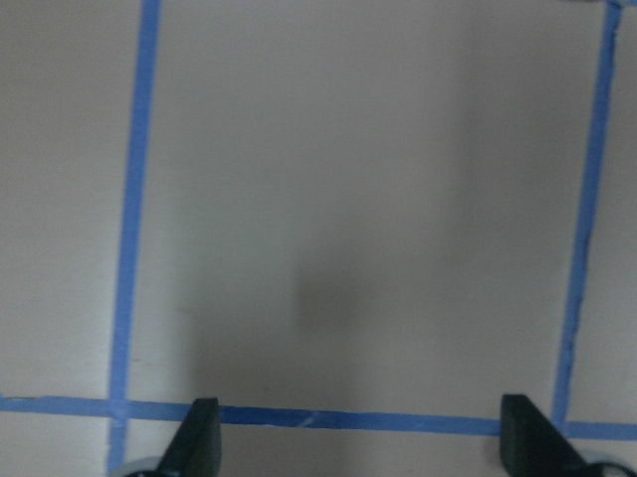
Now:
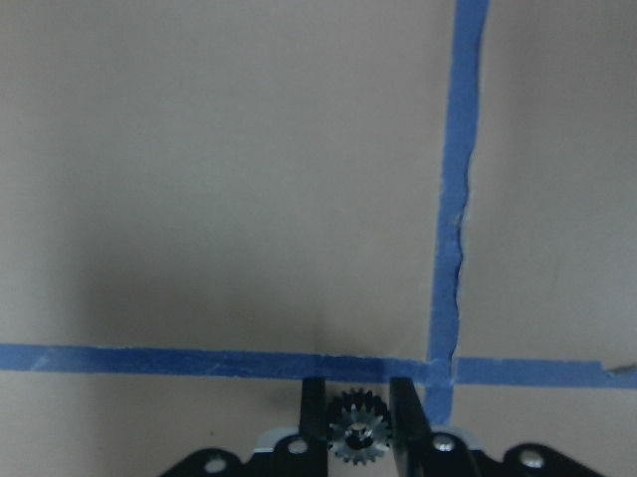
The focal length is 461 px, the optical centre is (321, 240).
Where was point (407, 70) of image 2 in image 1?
[466, 240]
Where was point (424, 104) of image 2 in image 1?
[475, 260]
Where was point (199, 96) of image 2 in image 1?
[340, 249]
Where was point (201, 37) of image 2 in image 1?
[345, 215]
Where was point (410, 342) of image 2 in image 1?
[462, 407]
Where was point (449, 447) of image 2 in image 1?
on the gripper
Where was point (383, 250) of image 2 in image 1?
[447, 347]
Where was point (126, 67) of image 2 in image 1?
[297, 229]
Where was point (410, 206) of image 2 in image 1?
[465, 320]
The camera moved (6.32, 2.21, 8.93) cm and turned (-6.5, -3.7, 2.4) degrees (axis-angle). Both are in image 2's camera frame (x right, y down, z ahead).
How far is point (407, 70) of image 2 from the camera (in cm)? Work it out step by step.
In image 1: (466, 240)
Lens distortion: small
Without the rotation = (466, 240) rotated by (6.5, 3.7, -2.4) degrees = (499, 180)
Parallax in y = 180 - 70 = 110 px
Pixels from centre = 180 - 240 = -60 px
Depth = (focal length * move down - pixels from centre * move ahead) / parallax = (461 * 2.21 - (-60) * 8.93) / 110 = (1018.81 - (-535.8)) / 110 = 1554.61 / 110 = 14.1 cm
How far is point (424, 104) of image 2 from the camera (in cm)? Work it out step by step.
In image 1: (475, 260)
Lens distortion: small
Without the rotation = (475, 260) rotated by (6.5, 3.7, -2.4) degrees = (509, 200)
Parallax in y = 200 - 104 = 96 px
Pixels from centre = 200 - 240 = -40 px
Depth = (focal length * move down - pixels from centre * move ahead) / parallax = (461 * 2.21 - (-40) * 8.93) / 96 = (1018.81 - (-357.2)) / 96 = 1376.01 / 96 = 14.3 cm
